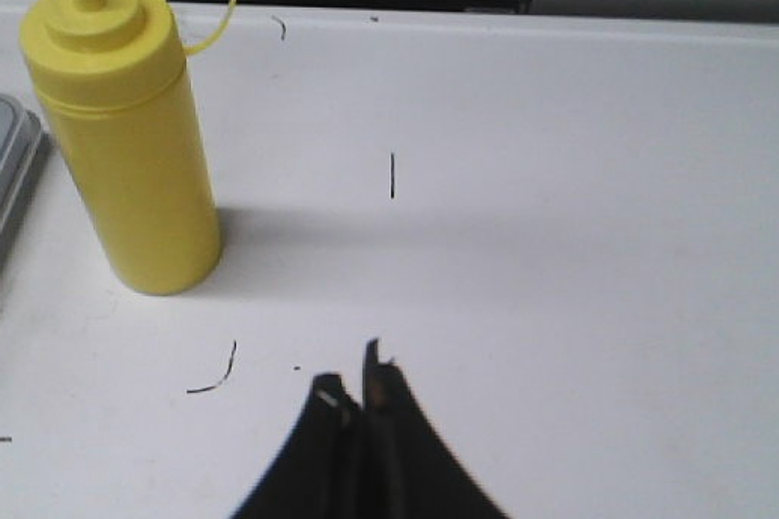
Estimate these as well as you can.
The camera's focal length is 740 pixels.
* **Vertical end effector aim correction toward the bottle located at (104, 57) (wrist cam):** up
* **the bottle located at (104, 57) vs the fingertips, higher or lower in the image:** higher
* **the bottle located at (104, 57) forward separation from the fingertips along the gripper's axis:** 187 mm
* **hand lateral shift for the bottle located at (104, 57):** left: 96 mm
